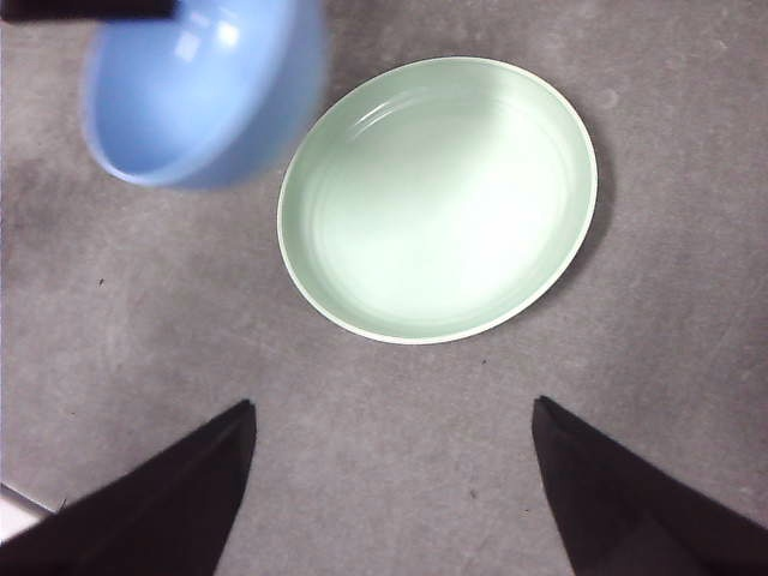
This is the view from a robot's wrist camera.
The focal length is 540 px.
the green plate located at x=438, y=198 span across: 197 mm
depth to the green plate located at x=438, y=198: 353 mm
